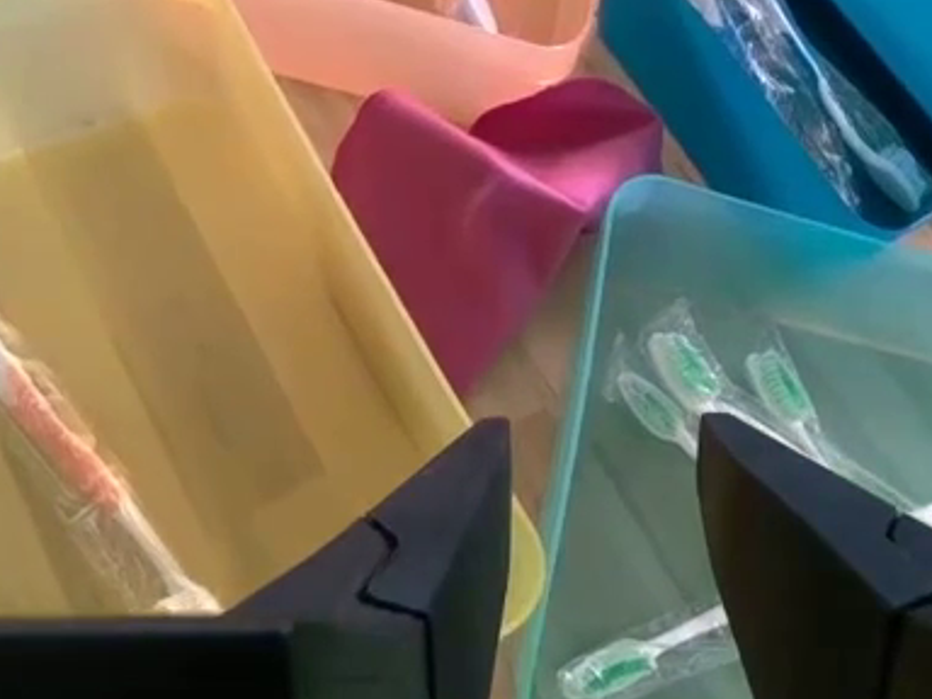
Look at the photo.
Prompt: The orange accent near (18, 396): how far in front of the fingers, along the direction the hand points, in millimetres? A rough figure will do.
Response: Approximately 133 mm.

Prompt: how far left-right is the orange accent near (18, 396) relative to the hand
Give it in millimetres. A rough figure will do.
Response: It's 183 mm left.

